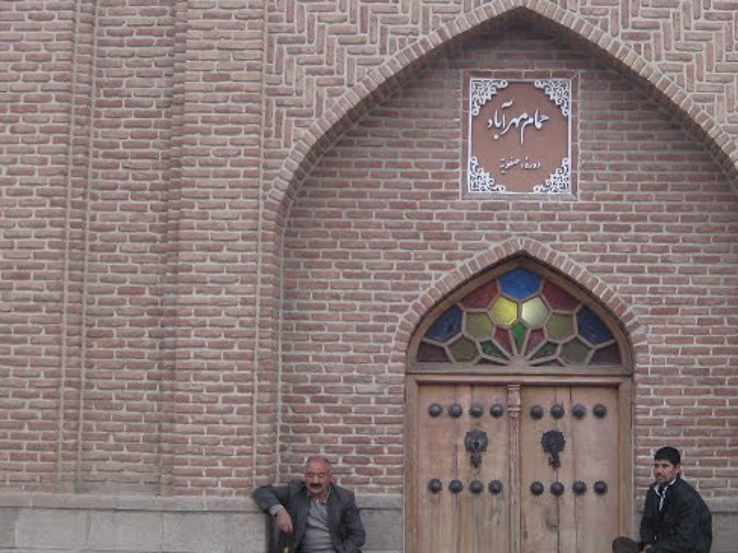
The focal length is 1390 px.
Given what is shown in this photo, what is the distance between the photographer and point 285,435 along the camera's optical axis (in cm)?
873

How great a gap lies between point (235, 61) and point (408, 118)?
3.73 ft

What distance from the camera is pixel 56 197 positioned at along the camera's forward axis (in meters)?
8.64

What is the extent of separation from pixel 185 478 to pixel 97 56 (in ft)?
8.80

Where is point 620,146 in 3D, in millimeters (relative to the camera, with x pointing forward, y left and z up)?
(8708, -1597, 830)

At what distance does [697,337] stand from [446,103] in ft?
7.14

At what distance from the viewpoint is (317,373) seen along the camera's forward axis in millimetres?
8760

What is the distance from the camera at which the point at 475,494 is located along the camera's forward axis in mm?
8730

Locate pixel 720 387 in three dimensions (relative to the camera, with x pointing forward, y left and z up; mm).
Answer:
(8523, -2200, -695)

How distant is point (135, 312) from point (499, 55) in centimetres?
278

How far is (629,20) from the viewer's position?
8.40 meters

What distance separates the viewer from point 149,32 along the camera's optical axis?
8.82 m

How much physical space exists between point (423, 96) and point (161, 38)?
5.46 ft

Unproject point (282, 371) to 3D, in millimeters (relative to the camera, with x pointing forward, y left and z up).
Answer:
(8751, 534, -596)

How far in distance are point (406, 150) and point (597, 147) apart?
1.22m

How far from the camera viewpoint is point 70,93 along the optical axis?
8.70 meters

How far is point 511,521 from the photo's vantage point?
869 centimetres

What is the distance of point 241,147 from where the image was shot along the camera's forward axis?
8.48 metres
